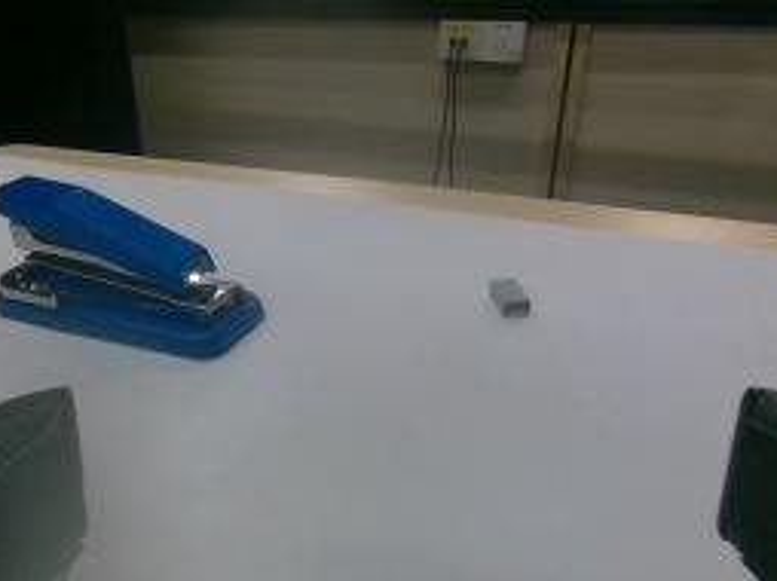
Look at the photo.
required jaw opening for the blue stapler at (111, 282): 57mm
